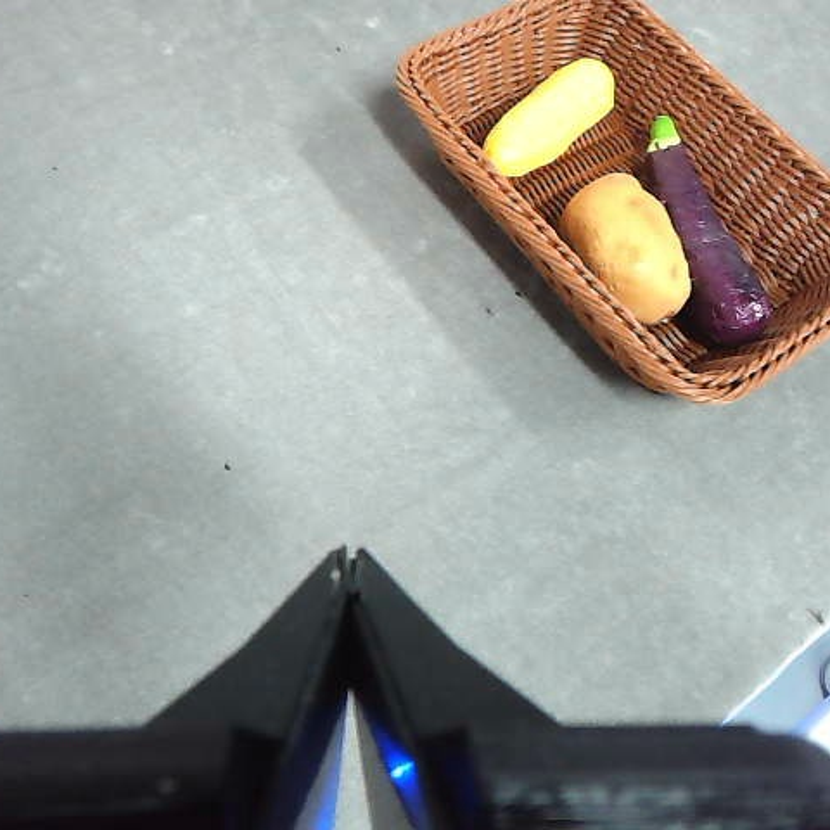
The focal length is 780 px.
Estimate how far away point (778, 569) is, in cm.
43.2
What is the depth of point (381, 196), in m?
0.524
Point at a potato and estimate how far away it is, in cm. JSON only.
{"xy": [625, 248], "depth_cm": 44.4}
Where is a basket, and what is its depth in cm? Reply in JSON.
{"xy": [820, 260], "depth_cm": 47.6}
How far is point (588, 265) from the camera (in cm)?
46.1
